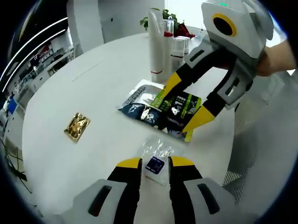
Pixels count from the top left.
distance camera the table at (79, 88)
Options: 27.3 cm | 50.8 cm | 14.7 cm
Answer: 27.3 cm
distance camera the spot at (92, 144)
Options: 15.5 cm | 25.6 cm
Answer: 15.5 cm
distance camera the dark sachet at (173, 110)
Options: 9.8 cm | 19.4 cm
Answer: 19.4 cm
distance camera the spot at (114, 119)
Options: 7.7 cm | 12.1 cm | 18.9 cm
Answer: 18.9 cm
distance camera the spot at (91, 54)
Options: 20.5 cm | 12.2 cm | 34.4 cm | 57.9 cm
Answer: 57.9 cm
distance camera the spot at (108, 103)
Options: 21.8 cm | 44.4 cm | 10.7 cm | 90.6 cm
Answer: 21.8 cm
